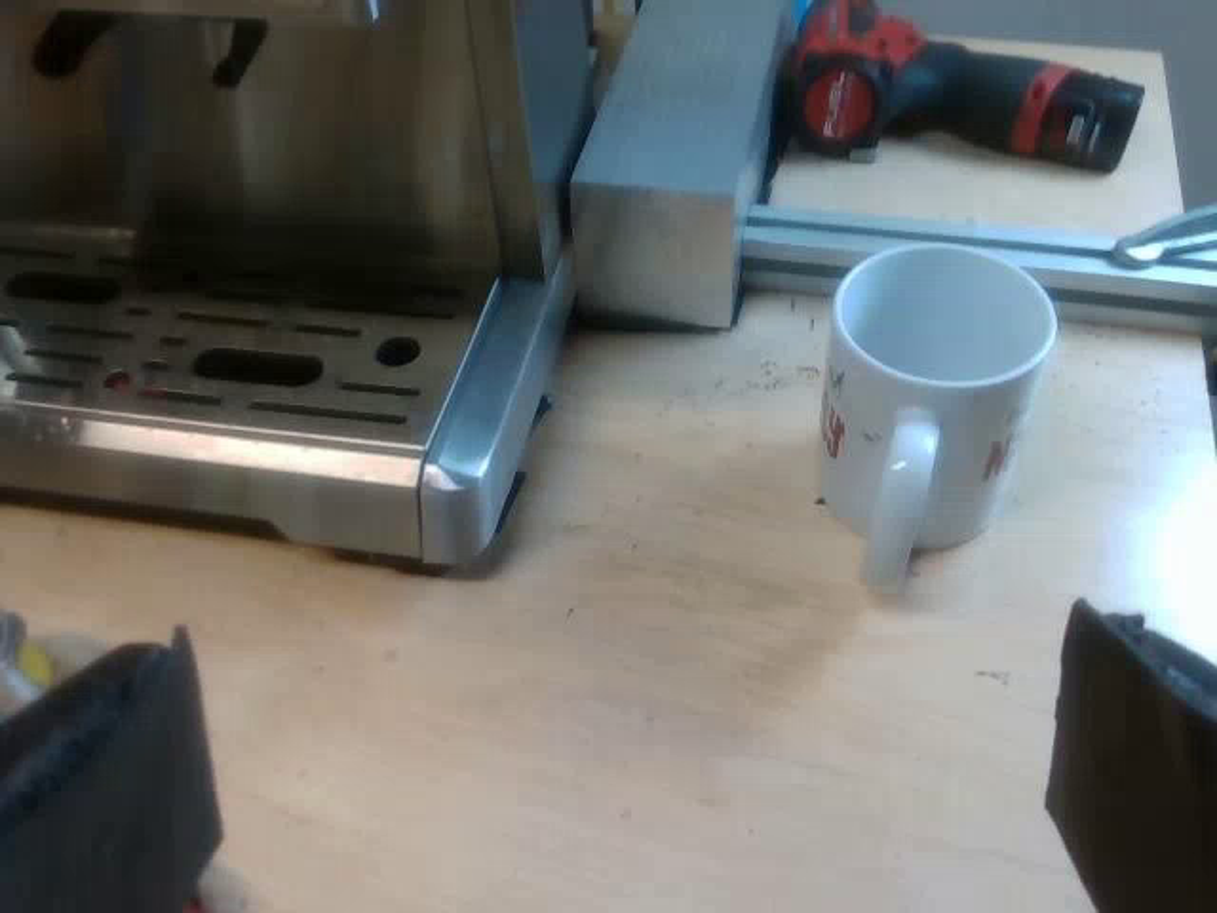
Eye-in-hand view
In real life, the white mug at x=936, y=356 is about 13.5 cm long.
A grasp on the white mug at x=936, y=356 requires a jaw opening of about 7.5 cm.
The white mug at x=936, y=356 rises 9.4 cm from the work surface.
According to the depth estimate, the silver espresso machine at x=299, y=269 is 53.4 cm from the camera.
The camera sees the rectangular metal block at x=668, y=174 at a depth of 53.8 cm.
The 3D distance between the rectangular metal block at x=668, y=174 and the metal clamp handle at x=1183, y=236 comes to 24.7 cm.
